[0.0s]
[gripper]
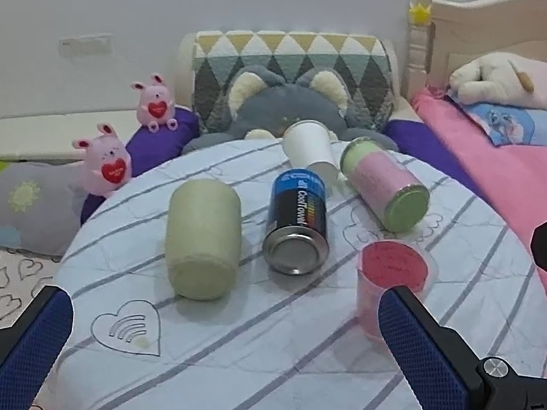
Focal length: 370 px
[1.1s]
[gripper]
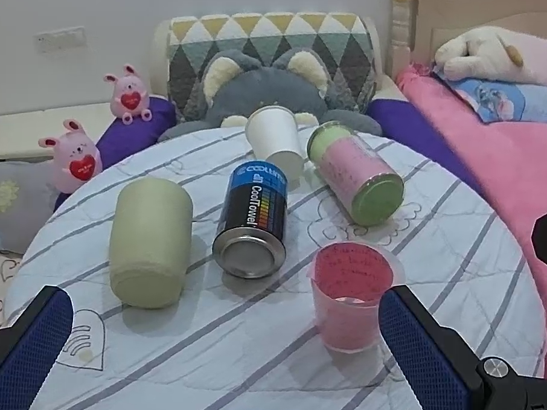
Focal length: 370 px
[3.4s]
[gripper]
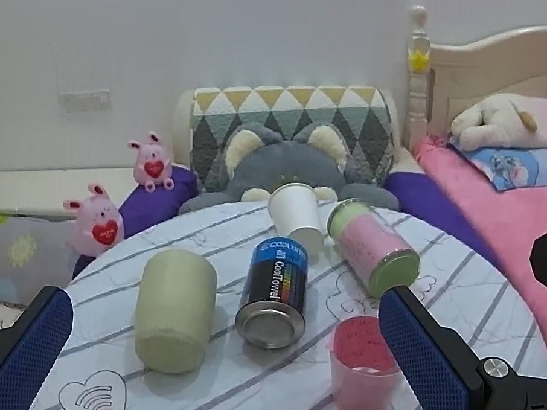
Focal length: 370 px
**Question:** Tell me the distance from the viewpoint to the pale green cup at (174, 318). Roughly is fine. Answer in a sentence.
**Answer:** It's about 298 millimetres away.

